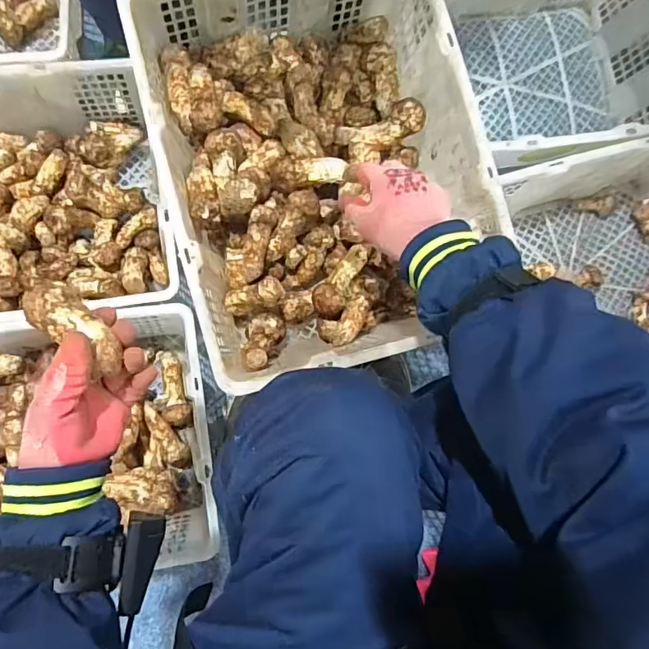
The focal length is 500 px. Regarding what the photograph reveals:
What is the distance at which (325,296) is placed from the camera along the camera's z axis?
24.24 inches

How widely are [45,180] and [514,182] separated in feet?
2.344

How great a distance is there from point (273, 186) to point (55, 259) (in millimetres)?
383

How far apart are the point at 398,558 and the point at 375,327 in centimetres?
33.1

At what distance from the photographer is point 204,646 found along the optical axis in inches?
15.90

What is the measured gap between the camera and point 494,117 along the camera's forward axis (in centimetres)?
90.8

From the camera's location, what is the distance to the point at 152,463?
0.748 metres

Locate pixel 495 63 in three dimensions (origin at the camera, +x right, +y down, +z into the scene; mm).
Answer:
(294, -457, 913)

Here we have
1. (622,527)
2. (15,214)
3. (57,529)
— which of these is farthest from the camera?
(15,214)

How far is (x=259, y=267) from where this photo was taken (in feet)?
1.998

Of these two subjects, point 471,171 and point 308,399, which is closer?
point 308,399

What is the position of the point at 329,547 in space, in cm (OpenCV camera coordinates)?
(0.2, 16.2, 36.3)

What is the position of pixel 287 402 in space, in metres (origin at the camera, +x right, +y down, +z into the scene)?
(-0.032, 0.064, 0.402)

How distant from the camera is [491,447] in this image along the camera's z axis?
1.196ft

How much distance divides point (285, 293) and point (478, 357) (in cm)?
32.7

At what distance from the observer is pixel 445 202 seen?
0.470m

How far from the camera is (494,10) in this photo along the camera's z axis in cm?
91.1

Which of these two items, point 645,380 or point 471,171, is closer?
point 645,380

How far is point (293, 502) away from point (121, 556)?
0.136 m

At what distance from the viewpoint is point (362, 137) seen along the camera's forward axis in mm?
639

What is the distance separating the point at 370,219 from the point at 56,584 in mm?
378

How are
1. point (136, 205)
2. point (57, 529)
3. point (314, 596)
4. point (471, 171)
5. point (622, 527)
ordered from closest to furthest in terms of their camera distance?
point (622, 527) < point (57, 529) < point (314, 596) < point (471, 171) < point (136, 205)

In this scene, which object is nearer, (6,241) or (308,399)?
(308,399)
